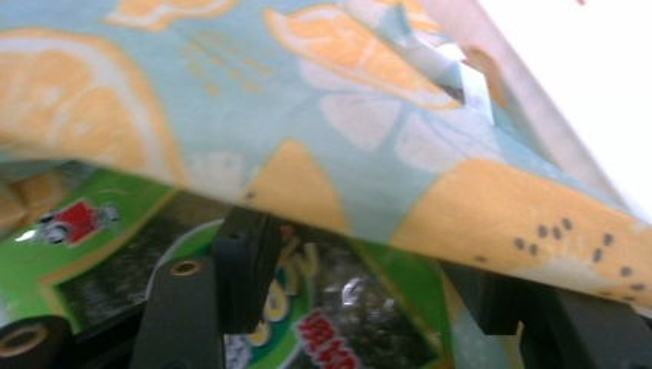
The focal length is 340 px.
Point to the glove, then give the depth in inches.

I don't see the glove anywhere in the frame.

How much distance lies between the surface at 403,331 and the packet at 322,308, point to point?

I get 1.1 in.

